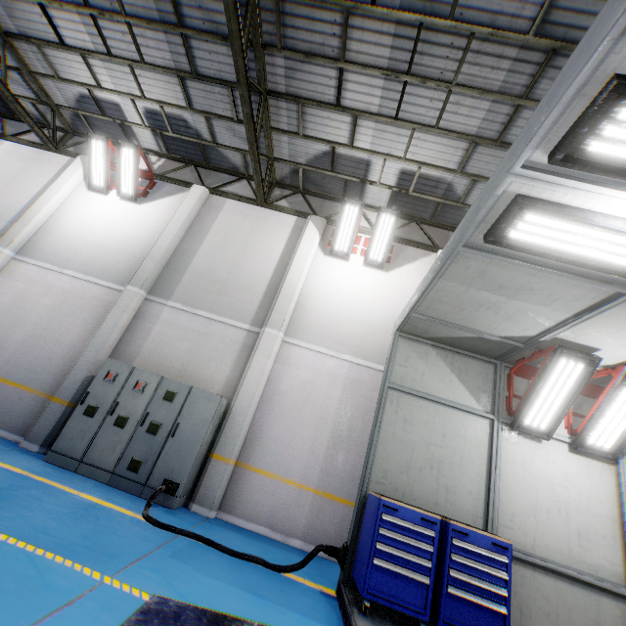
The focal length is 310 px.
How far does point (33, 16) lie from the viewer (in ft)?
26.1

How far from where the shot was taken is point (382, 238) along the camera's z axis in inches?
341

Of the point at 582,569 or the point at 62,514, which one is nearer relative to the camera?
the point at 62,514

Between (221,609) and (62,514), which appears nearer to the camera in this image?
(221,609)

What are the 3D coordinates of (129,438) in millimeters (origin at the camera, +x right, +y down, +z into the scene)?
(-3712, 2544, 6336)

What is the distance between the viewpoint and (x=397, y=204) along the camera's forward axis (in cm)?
968

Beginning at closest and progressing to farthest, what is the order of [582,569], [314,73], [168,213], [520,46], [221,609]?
1. [221,609]
2. [582,569]
3. [520,46]
4. [314,73]
5. [168,213]

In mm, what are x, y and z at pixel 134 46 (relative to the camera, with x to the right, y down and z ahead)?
(-4473, -6679, 7844)

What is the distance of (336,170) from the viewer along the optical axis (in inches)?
364

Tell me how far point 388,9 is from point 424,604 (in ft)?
30.4

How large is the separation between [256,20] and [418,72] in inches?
138

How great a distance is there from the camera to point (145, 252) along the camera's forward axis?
9016 millimetres

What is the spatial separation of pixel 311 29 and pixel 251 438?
344 inches

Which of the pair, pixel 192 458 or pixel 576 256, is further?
pixel 192 458

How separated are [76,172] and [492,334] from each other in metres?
12.5

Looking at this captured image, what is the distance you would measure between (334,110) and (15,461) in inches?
384

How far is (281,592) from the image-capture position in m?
3.97

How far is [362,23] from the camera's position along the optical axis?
6102 mm

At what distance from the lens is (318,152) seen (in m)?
8.89

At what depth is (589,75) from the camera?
2.06 m

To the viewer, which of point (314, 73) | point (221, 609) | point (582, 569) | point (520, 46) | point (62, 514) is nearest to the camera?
point (221, 609)

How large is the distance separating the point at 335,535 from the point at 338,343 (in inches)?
160

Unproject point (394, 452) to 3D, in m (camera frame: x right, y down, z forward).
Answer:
(1.35, 2.30, 5.16)
